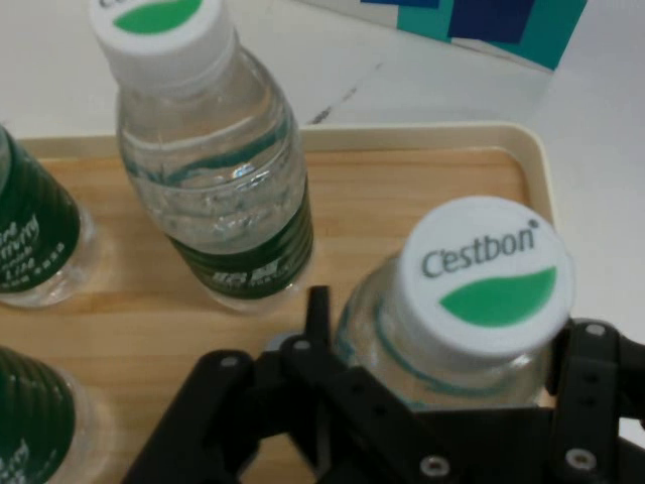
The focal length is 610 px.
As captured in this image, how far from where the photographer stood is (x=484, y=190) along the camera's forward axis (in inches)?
12.71

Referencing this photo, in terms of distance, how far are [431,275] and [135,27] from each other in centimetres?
8.9

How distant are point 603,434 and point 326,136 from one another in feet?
0.823

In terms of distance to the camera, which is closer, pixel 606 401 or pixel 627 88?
pixel 606 401

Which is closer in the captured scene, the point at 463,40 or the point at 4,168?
the point at 4,168

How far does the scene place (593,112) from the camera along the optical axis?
1.132 ft

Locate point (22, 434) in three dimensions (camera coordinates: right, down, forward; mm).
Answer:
(-101, 65, 208)

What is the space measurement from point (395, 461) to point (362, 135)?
0.252 metres

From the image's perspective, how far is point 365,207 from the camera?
319 millimetres

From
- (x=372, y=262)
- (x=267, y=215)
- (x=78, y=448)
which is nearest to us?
(x=267, y=215)

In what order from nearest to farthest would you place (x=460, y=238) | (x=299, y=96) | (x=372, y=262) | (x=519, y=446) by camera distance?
(x=519, y=446) < (x=460, y=238) < (x=372, y=262) < (x=299, y=96)

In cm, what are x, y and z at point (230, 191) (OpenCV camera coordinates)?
(-2.8, -1.5, 18.6)

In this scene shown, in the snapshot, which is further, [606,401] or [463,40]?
[463,40]

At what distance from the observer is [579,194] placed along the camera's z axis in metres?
0.324

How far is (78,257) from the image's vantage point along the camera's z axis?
282 millimetres

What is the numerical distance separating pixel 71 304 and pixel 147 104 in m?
0.175

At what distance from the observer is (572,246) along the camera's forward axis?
0.312 m

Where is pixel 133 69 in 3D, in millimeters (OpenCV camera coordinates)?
(-45, -41, 146)

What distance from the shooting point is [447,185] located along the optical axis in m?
0.324

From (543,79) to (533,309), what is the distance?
0.268m

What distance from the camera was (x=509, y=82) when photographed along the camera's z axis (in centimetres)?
35.5

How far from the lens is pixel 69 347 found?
29.3cm

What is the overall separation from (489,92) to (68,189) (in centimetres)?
24.0
